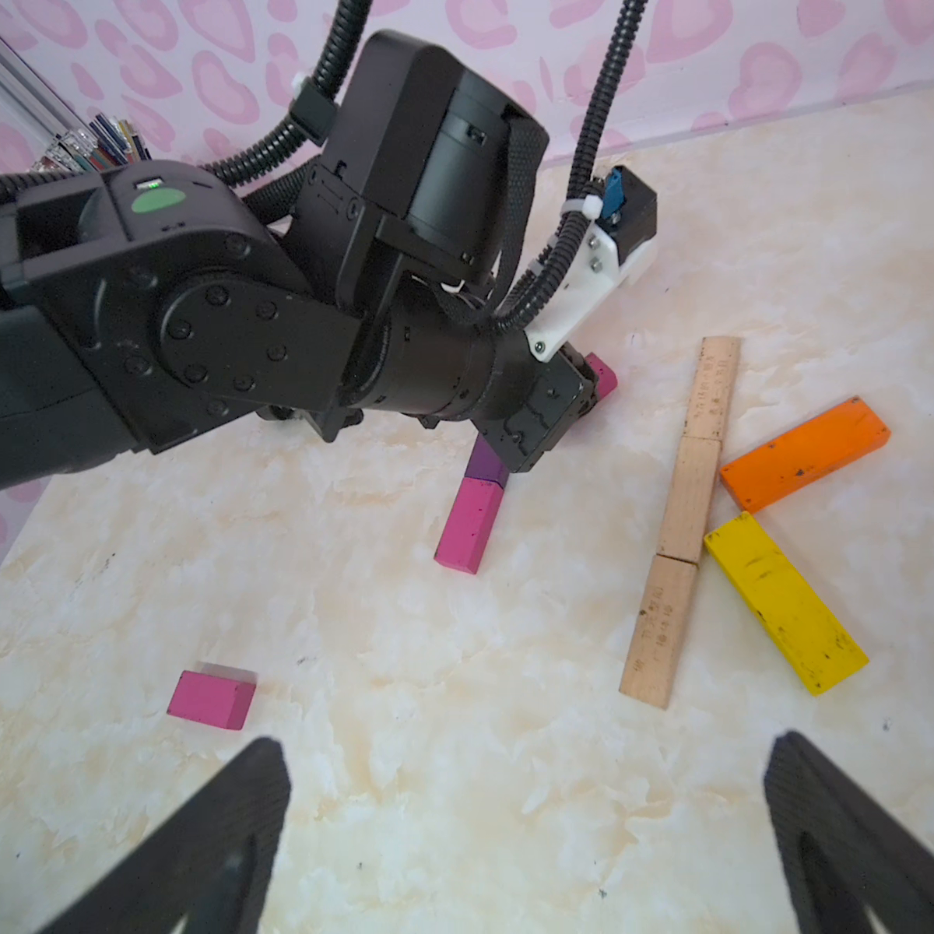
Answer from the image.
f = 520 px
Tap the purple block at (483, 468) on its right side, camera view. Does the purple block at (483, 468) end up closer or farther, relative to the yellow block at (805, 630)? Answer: Farther.
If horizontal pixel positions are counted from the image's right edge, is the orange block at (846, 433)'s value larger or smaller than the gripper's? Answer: Smaller.
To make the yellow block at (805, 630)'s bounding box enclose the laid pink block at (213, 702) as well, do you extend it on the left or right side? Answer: Left.
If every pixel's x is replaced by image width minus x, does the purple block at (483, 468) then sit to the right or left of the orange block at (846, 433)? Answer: Right.
